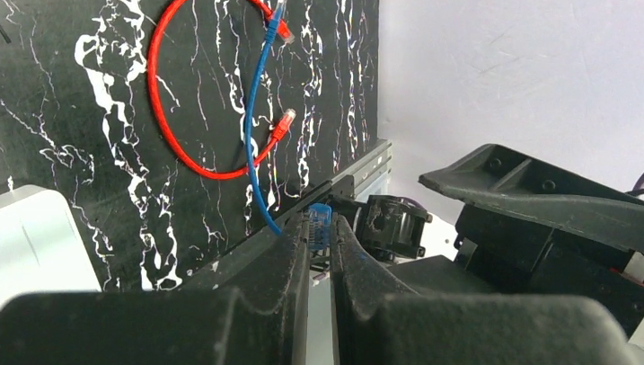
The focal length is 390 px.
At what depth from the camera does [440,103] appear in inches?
28.34

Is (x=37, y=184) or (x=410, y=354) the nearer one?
(x=410, y=354)

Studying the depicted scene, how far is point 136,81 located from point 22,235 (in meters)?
0.129

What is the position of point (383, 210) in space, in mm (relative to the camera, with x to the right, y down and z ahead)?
(81, 37, 506)

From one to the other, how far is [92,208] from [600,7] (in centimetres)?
69.1

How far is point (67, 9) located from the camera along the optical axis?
0.236 m

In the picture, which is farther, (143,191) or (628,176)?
(628,176)

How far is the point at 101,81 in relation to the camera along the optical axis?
0.262 m

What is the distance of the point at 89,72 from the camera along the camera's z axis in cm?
25.4

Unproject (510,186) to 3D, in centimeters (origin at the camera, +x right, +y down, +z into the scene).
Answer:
(10.0, 0.2, 20.5)

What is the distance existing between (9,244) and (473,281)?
0.847 ft

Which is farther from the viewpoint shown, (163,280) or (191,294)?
(163,280)

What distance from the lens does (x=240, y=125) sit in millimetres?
395

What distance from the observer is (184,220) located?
0.350m

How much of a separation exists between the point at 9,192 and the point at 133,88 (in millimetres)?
105

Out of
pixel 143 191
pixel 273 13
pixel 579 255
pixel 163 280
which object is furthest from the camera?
pixel 273 13

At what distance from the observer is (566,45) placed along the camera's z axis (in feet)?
1.937

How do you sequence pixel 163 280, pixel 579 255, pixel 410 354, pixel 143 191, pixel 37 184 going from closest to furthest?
pixel 410 354, pixel 579 255, pixel 37 184, pixel 143 191, pixel 163 280

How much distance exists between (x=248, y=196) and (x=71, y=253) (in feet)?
0.663

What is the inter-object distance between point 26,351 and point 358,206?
0.524m

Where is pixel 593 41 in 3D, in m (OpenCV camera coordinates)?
(0.409, -0.212, 0.572)

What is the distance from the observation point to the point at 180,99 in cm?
32.3

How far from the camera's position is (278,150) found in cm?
46.4
